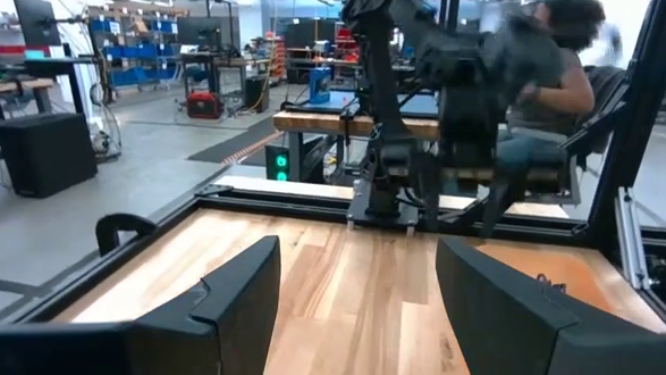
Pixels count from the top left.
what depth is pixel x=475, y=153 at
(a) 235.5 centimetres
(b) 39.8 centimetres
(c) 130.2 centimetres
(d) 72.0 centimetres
b
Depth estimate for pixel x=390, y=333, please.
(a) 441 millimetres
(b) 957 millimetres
a
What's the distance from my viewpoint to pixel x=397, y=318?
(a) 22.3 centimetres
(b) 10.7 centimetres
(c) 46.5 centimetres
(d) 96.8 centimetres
c
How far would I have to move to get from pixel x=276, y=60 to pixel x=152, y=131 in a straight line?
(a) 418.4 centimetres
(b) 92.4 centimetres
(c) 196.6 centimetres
c
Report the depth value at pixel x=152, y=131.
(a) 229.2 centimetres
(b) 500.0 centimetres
b
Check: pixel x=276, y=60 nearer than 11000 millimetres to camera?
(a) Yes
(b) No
a
